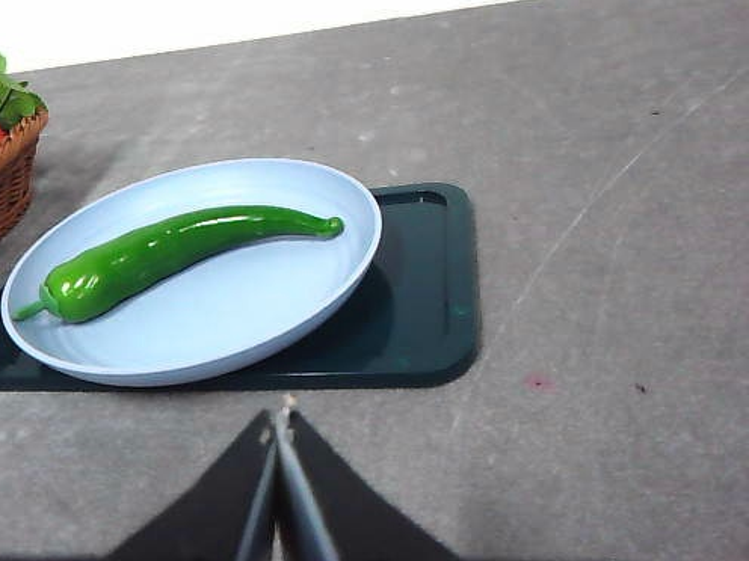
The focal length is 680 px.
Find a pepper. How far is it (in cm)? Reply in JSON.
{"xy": [106, 275], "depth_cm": 34.7}
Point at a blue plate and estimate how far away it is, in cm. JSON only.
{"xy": [237, 306], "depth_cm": 34.4}
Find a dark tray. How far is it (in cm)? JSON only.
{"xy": [405, 329], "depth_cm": 31.2}
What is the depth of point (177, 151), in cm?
53.2
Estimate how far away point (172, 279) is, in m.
0.374
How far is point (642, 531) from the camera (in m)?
0.218
